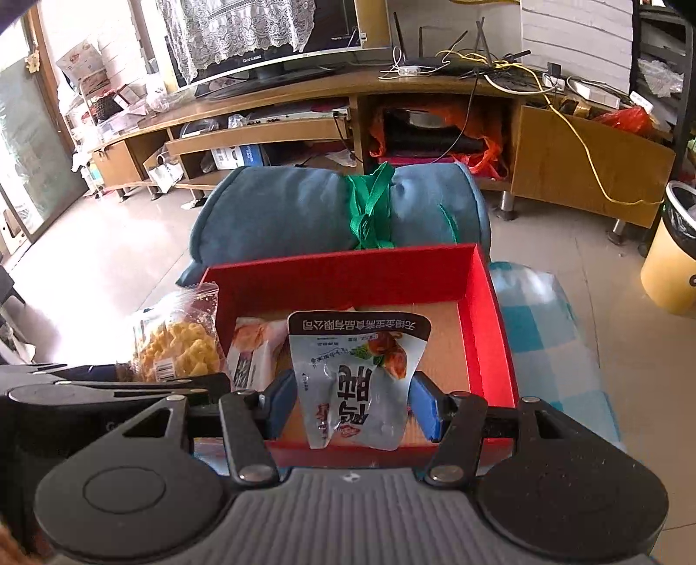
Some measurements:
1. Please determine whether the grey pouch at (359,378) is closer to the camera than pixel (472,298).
yep
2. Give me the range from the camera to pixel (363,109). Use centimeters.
approx. 72.6 cm
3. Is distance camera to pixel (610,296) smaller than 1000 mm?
yep
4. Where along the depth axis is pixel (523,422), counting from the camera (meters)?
approx. 0.072 m
